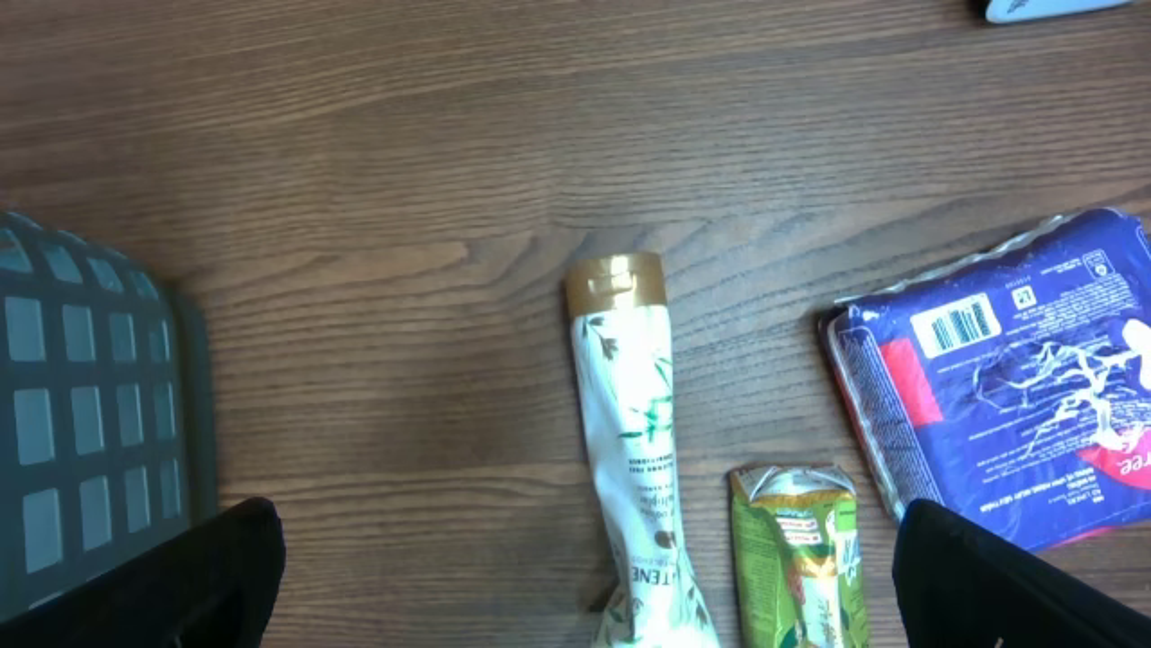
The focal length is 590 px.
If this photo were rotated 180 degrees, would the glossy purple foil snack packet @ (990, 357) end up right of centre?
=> no
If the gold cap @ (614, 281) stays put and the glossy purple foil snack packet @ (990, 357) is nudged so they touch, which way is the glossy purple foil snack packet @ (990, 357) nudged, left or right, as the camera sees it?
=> left
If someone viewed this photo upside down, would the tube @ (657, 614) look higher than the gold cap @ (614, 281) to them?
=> yes
